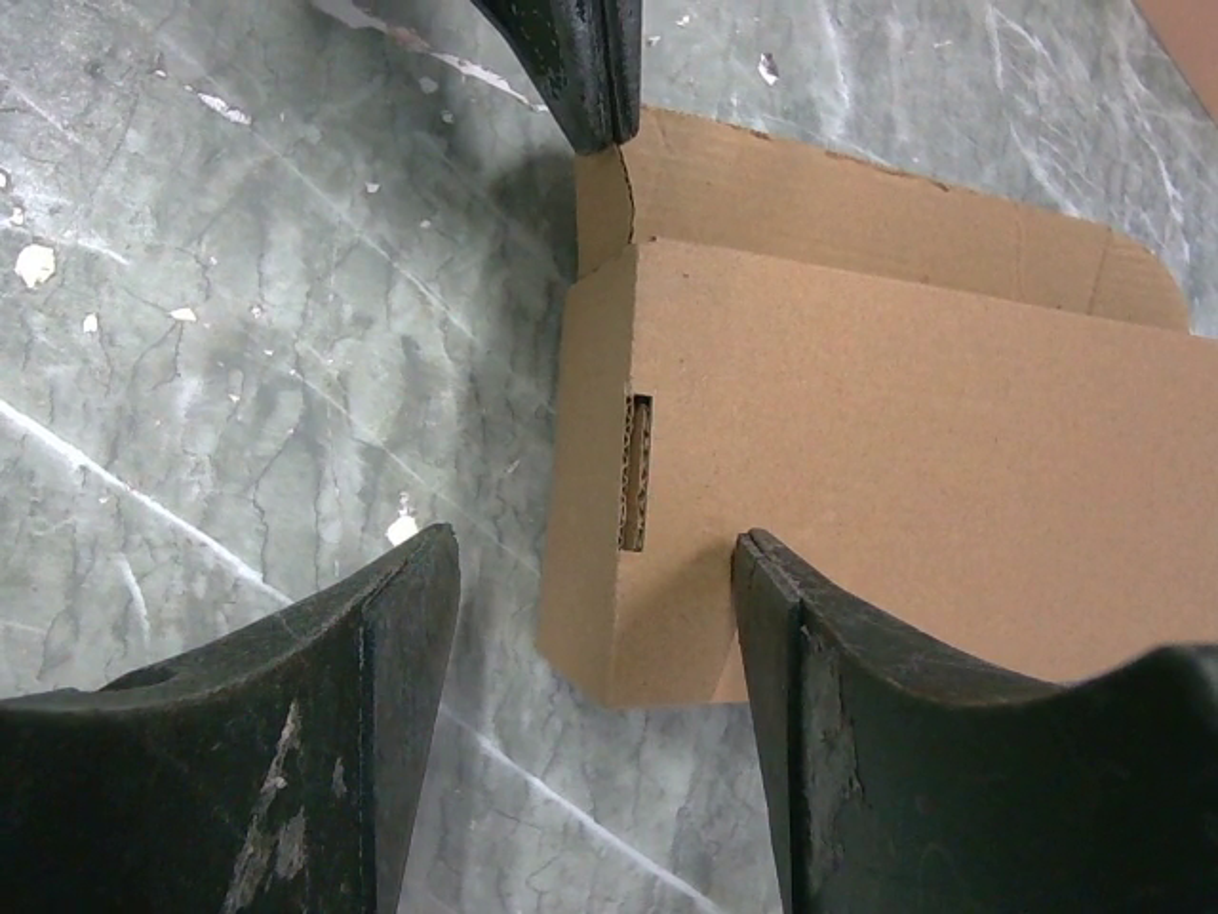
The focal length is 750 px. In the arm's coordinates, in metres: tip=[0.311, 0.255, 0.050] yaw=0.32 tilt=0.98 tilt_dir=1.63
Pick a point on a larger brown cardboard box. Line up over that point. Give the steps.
Larger brown cardboard box: at (809, 351)
Spot straight below the gripper: (607, 536)
Offset right in the image ≈ 0.041 m
Offset up in the image ≈ 0.038 m
Image right, in the arm's axes = (cos(yaw), sin(yaw)) = (cos(0.32), sin(0.32)) = (0.949, 0.315)
Image up, in the arm's axes = (-sin(yaw), cos(yaw)) = (-0.315, 0.949)
Move = offset right · image right + offset up · image up = 0.041 · (0.949, 0.315) + 0.038 · (-0.315, 0.949) = (0.027, 0.049) m
Target = tip + move = (0.311, 0.255) + (0.027, 0.049) = (0.338, 0.304) m
Length of the move = √(0.027² + 0.049²) = 0.056 m
Already lined up (within 0.02 m)? 0.056 ≥ 0.02, so no
